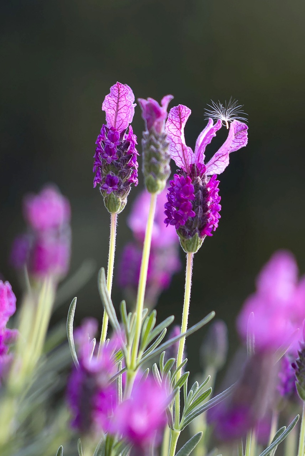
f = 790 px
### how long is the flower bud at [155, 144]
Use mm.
29 millimeters

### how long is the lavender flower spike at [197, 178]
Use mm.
48 millimeters

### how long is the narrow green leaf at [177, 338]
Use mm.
29 millimeters

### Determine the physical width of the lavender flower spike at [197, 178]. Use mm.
16 millimeters

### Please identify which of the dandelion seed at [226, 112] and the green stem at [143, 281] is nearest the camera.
the green stem

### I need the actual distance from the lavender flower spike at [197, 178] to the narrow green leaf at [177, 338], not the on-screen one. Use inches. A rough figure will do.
3 inches

